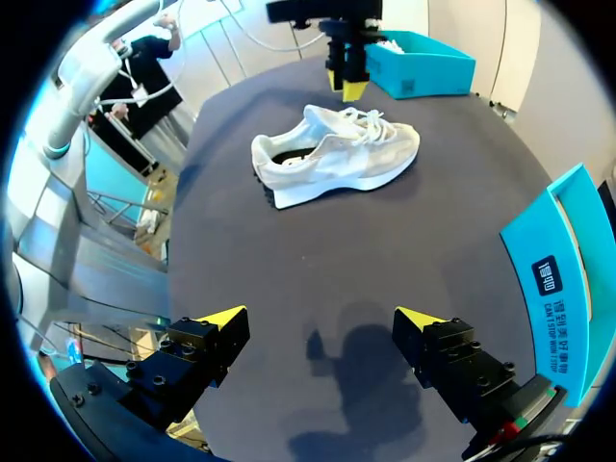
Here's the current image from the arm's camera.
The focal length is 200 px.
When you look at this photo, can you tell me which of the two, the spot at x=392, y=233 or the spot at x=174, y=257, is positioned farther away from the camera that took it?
The farther one is the spot at x=174, y=257.
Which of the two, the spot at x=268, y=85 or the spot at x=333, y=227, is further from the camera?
That would be the spot at x=268, y=85.
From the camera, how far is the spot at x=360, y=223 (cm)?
Around 31.0 cm.
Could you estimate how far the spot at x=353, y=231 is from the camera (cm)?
I'd say 30.7 cm.
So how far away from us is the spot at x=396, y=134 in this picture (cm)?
The depth is 27.7 cm.
